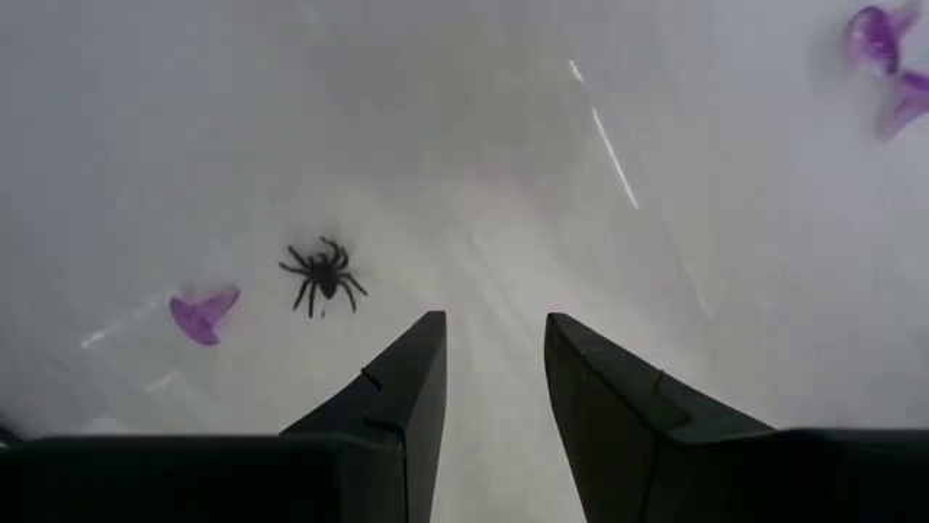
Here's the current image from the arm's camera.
Question: To place a caption next to the black spider outside the gap between the black spider and the gripper, should it sit to the right or left of the black spider?
A. left
B. right
Answer: A

Question: Which gripper side, right or left, should face the black spider for a sideways push, as the camera sees it?
A. left
B. right
Answer: A

